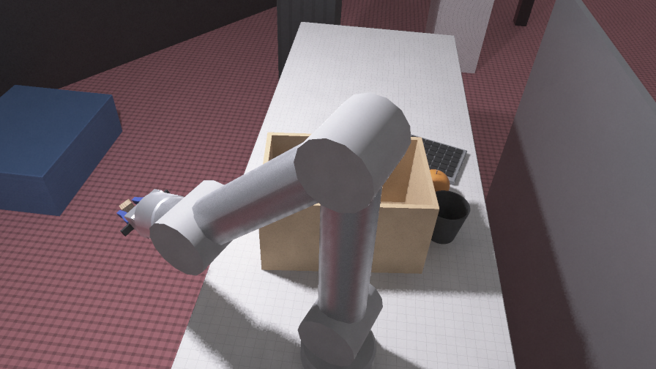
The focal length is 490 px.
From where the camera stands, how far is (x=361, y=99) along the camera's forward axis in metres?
0.521

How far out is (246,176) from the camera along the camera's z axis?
590 mm

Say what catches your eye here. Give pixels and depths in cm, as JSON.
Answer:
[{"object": "cup", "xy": [449, 211], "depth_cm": 100.1}]

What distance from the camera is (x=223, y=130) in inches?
101.81

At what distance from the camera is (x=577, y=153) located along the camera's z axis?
1.334 meters

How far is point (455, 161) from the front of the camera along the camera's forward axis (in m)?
1.158

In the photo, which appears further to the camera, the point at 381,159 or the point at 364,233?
the point at 364,233

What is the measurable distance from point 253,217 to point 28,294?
5.236 feet

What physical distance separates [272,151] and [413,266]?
0.348 m

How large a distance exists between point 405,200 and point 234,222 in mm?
539

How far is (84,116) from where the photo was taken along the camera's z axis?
2.244 meters

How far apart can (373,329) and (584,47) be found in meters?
1.032

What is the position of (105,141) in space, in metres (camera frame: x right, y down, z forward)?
(-1.074, -0.206, 2.373)

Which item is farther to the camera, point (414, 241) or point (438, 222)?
point (438, 222)

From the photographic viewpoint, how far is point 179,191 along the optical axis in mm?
2223

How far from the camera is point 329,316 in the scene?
674 mm

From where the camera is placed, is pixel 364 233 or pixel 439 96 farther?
pixel 439 96

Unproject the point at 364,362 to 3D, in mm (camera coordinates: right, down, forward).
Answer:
(56, 270, 748)
